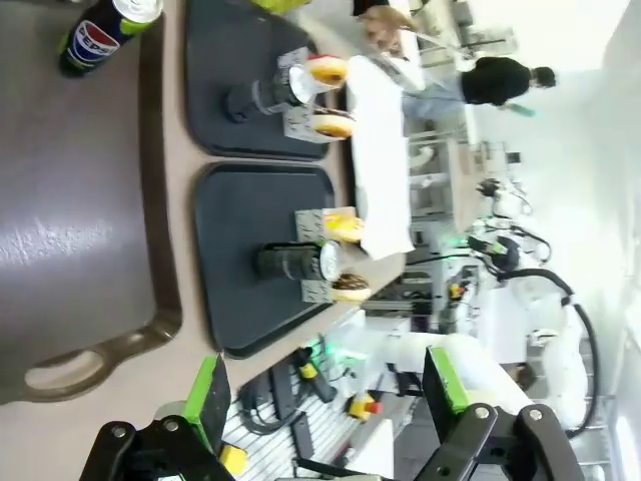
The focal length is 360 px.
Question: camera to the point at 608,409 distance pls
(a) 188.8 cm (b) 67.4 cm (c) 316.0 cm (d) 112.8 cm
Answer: (c)

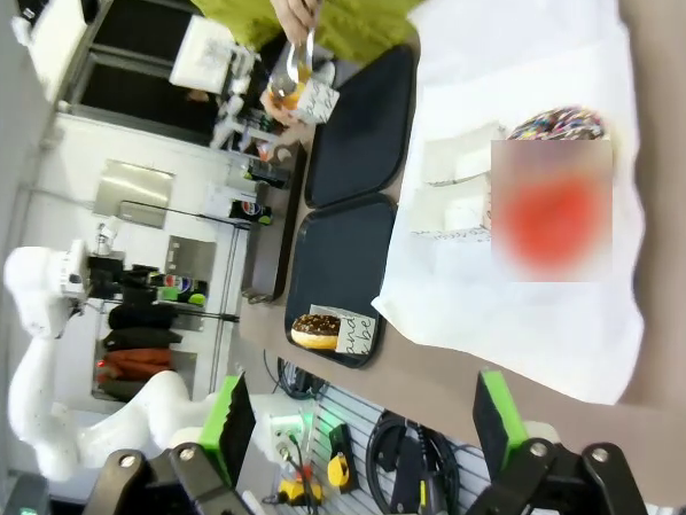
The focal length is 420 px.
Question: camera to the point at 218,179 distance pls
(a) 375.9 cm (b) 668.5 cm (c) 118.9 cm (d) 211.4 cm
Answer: (a)

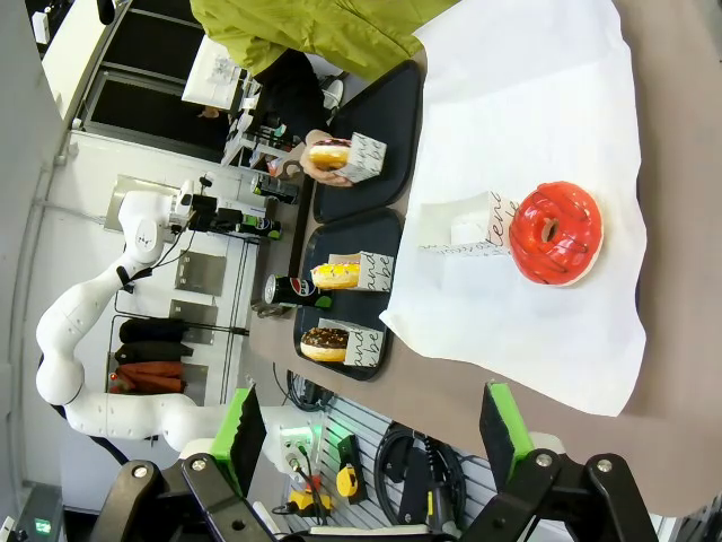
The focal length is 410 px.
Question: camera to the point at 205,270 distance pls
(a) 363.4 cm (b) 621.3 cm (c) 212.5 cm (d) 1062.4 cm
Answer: (a)

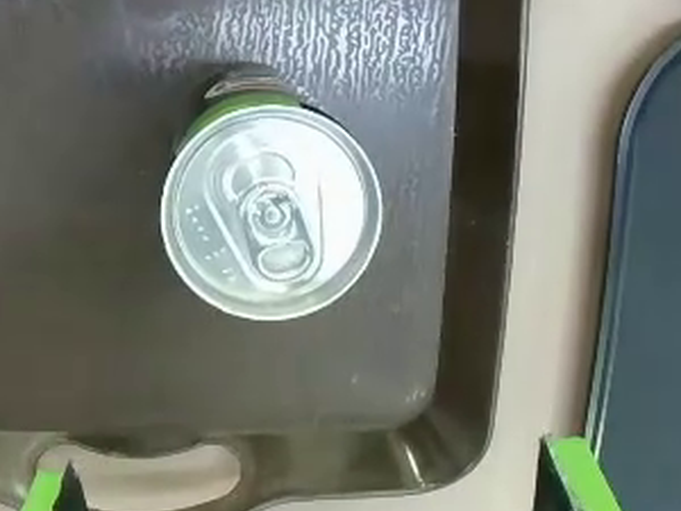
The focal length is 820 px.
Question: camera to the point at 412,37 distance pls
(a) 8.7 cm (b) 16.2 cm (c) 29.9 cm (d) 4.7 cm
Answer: (c)

